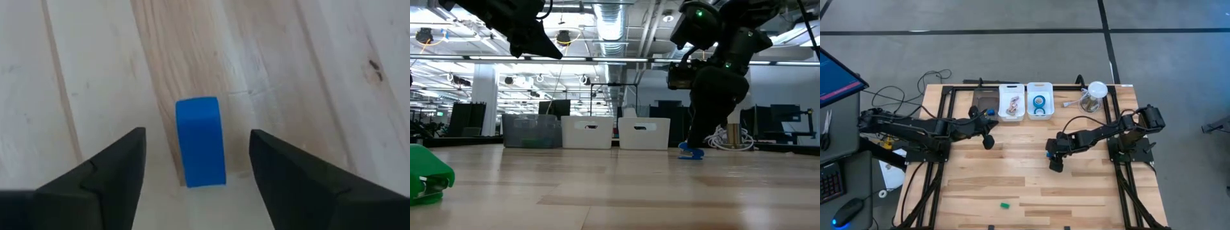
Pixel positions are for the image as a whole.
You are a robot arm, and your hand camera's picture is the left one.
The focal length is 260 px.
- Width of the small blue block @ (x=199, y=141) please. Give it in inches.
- 0.7 inches.
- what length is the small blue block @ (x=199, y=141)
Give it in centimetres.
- 3.7 centimetres.
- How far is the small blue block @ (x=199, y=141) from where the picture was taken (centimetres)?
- 10.5 centimetres.
